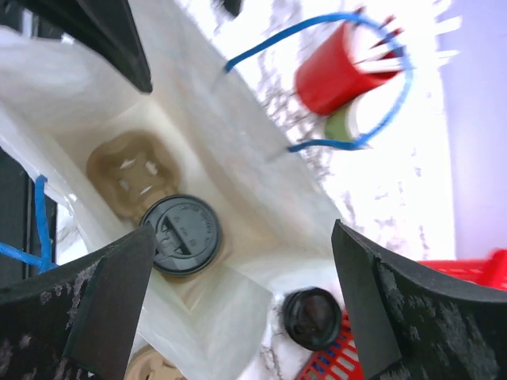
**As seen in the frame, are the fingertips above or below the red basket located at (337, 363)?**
above

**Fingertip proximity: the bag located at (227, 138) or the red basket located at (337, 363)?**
the bag

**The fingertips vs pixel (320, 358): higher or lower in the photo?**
higher

